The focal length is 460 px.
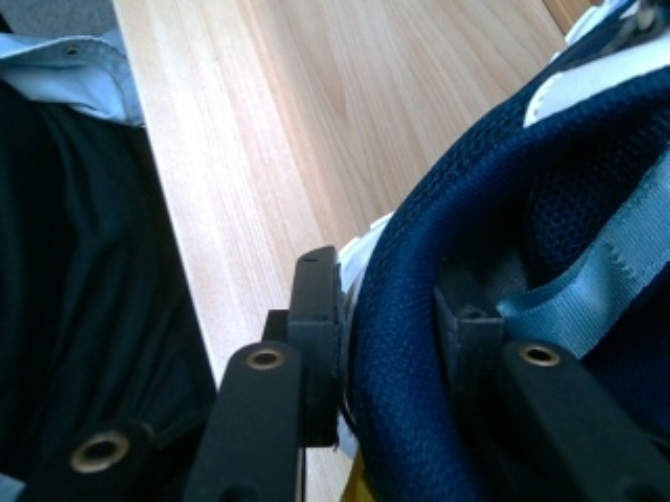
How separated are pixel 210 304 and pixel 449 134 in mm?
176

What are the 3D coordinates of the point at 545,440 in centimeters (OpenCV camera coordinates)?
(2.5, 2.3, 5.4)

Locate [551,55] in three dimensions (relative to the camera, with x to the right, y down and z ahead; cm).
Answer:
(14.1, -12.8, 29.5)

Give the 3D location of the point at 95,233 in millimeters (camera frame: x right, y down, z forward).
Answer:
(-156, -12, 295)

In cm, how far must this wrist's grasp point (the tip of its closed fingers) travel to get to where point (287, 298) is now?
15.0

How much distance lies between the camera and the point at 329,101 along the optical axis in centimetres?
29.1

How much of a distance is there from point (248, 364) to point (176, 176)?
23.5cm

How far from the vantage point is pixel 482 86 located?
29.0 centimetres

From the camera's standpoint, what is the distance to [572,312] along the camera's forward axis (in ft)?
0.313

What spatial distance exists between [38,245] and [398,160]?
0.227 meters

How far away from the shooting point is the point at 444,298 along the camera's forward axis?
3.19 inches

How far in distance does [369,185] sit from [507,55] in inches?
5.09

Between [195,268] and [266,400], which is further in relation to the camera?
[195,268]

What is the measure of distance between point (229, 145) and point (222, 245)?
66mm

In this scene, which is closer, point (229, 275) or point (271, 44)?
point (229, 275)

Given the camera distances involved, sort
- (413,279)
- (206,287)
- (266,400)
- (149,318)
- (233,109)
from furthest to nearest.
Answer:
(149,318), (233,109), (206,287), (413,279), (266,400)

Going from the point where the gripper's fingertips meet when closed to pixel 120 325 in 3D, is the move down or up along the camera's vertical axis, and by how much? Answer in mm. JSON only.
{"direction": "down", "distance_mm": 41}

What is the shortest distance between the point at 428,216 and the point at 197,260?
204mm

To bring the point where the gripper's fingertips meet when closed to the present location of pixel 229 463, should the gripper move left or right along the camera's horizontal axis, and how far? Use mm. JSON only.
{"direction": "left", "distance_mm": 21}

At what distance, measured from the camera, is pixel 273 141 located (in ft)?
0.932

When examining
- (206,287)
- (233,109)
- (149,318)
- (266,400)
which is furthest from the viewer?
(149,318)

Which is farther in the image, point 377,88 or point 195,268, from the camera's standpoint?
point 377,88

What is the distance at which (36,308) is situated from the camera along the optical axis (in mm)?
274

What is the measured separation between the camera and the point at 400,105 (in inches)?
11.35

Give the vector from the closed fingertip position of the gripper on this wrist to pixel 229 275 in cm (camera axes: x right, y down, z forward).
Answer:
(-7.0, 0.5, 14.9)

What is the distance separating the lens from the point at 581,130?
79 millimetres

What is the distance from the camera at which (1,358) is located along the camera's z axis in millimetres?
262
